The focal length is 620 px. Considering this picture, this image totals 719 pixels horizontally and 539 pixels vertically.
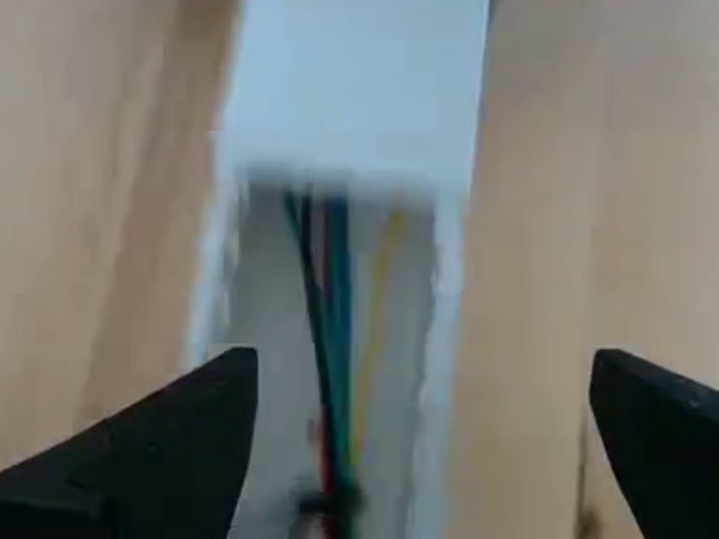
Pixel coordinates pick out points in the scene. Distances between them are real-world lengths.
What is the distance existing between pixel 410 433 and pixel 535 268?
5.9cm

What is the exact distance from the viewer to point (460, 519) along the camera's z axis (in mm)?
163

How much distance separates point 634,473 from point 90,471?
67mm

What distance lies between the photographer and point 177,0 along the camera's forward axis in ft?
0.60

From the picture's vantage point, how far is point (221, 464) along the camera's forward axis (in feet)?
0.28

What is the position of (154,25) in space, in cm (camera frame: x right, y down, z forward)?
(-6.1, -7.2, 18.0)

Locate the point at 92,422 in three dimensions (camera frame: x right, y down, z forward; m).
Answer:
(-0.070, 0.040, 0.160)

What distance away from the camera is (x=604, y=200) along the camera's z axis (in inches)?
7.22

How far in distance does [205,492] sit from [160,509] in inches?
0.55

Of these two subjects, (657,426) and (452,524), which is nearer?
(657,426)

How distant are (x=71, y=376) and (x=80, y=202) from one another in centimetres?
4.8

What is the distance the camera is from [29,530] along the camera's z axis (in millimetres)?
44

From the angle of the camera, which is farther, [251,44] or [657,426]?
[251,44]

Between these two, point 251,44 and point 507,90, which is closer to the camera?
point 251,44

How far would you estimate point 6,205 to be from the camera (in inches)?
6.59

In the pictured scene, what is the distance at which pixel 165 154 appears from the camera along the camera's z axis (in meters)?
0.17

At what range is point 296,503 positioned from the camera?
6.26 inches

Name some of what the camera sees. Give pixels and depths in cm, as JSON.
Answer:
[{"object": "white slotted duct", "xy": [355, 52], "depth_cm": 13.0}]
